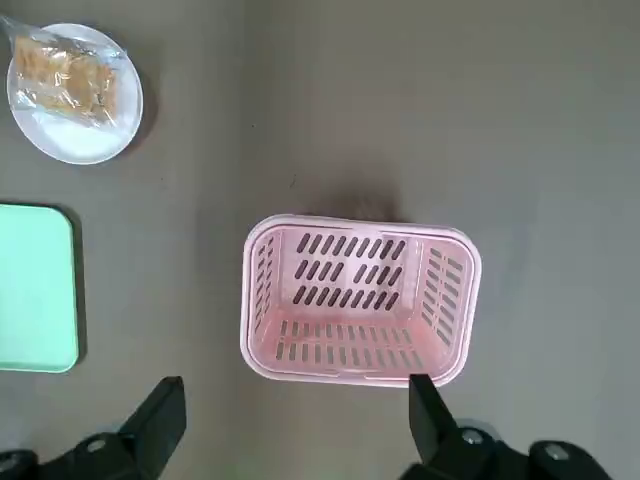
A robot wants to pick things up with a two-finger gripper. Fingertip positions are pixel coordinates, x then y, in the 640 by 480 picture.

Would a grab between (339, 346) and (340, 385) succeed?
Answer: Yes

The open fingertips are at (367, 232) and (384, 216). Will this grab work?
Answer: No

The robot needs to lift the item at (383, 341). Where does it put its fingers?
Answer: [[363, 238], [366, 209]]

